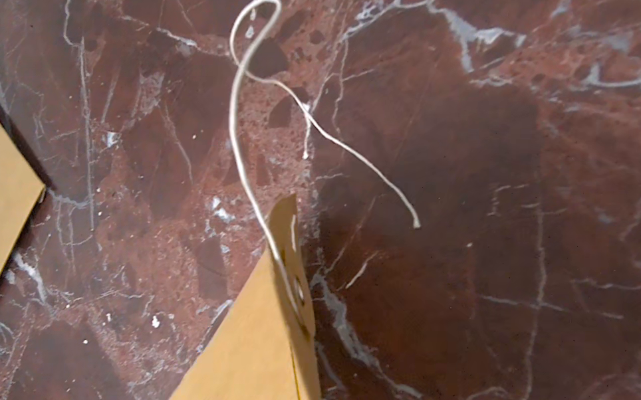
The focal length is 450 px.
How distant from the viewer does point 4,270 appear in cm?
34.4

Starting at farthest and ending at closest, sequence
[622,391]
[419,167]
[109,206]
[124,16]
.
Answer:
[124,16] > [109,206] > [419,167] > [622,391]

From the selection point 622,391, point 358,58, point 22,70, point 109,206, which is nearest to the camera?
point 622,391

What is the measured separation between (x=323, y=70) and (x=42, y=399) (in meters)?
0.268

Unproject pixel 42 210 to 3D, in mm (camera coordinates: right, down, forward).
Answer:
(-204, 9, 333)

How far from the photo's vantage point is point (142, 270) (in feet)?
0.866

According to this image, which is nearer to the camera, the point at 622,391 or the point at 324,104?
the point at 622,391

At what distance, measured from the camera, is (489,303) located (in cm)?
16.3

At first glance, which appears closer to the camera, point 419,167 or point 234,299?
point 419,167

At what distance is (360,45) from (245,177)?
0.082 m

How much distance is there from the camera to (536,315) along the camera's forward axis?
0.154 m

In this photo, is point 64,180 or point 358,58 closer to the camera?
point 358,58

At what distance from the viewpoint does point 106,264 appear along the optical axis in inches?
11.12

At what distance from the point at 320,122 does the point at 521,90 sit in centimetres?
8.9

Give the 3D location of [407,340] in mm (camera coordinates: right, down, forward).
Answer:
(35, 53, 176)

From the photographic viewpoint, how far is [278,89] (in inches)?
9.34

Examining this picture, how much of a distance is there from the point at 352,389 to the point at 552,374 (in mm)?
77

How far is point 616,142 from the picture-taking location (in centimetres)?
15.4

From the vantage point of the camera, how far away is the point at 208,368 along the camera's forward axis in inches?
8.35

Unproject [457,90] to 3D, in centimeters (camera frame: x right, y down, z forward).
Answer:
(5.6, -4.1, 18.8)

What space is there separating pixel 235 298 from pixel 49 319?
0.165 meters

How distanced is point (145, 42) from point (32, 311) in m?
0.192

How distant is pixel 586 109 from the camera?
16.1 cm
